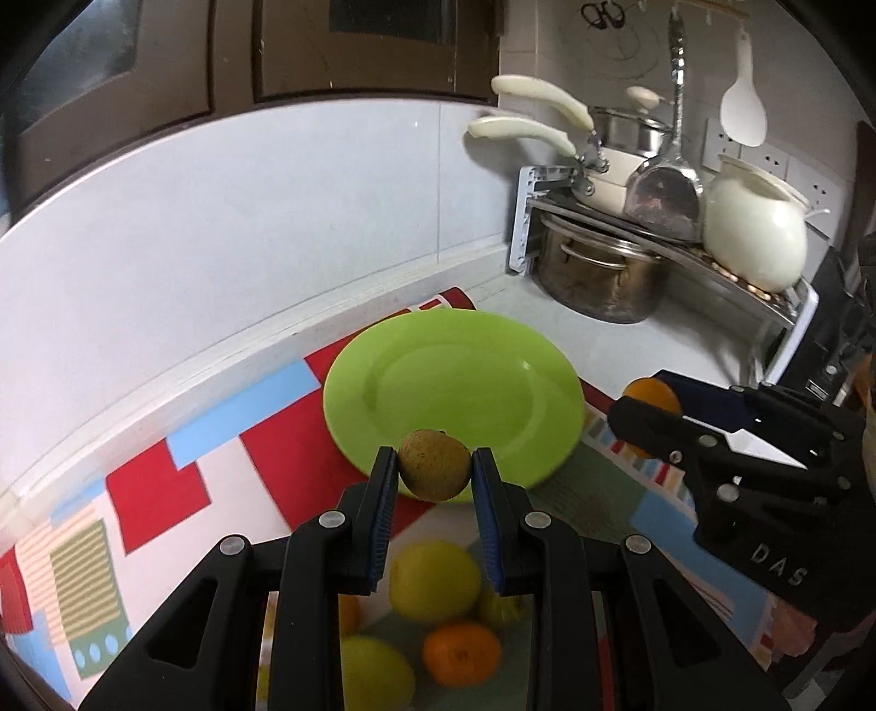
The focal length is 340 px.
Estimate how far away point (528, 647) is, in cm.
14.1
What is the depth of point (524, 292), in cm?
44.6
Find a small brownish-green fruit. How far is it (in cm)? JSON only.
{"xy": [433, 460], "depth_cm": 11.1}
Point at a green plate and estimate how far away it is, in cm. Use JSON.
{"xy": [479, 376], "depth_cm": 30.7}
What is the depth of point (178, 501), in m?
0.198
